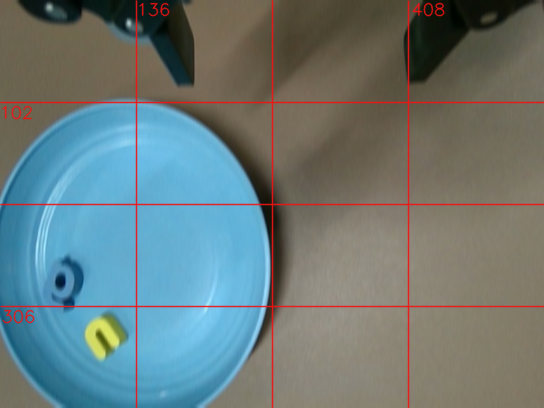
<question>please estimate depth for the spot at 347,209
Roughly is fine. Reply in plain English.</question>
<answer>The camera is 0.20 m from the spot at 347,209.</answer>
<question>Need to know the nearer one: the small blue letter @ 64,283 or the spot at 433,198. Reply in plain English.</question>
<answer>Should be the spot at 433,198.</answer>
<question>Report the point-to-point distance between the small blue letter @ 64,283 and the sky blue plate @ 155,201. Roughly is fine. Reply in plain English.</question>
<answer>That's roughly 0.09 m.</answer>
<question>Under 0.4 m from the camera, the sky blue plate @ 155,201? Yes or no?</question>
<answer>yes</answer>
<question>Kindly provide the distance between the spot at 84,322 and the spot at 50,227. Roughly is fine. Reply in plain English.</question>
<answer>I get 0.07 m.</answer>
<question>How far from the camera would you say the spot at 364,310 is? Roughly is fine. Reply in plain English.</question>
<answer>It's roughly 0.20 m from the lens.</answer>
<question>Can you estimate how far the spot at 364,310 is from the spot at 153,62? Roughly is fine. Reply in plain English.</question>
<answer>roughly 0.20 m</answer>
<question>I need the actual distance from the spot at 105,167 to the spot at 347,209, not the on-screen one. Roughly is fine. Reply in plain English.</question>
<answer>The distance is about 0.16 m.</answer>
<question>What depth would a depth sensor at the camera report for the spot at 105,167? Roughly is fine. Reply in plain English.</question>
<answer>I'd estimate 0.24 m.</answer>
